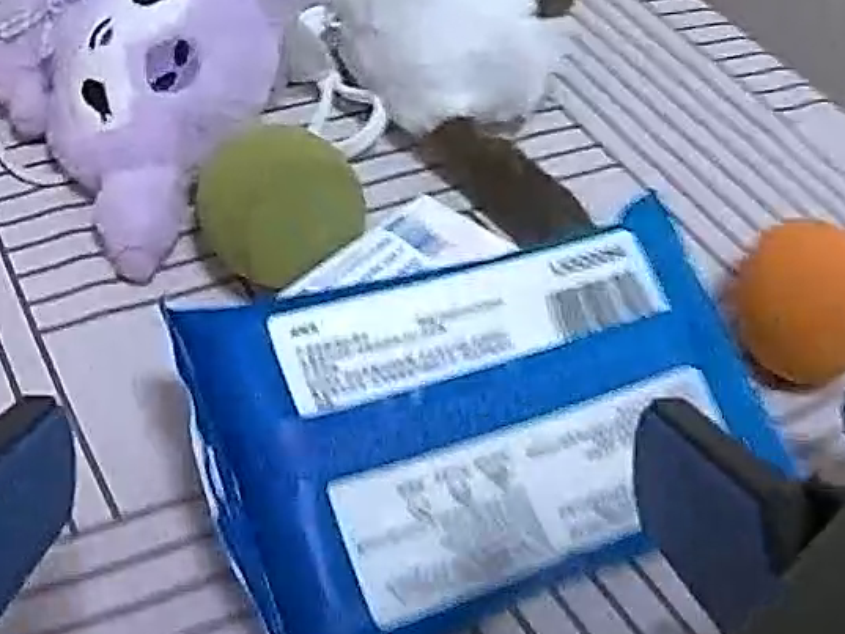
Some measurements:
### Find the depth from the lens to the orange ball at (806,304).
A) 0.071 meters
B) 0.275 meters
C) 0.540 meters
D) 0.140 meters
B)

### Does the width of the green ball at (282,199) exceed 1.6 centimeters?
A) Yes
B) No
A)

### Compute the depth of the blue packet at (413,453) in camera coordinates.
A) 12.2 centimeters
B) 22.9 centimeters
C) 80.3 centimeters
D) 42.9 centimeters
B)

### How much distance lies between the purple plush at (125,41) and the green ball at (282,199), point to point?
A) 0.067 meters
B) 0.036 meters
A)

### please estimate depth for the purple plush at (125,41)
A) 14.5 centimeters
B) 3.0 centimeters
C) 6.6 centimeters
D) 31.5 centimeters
D)

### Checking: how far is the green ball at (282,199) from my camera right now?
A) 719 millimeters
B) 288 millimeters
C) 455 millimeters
B)

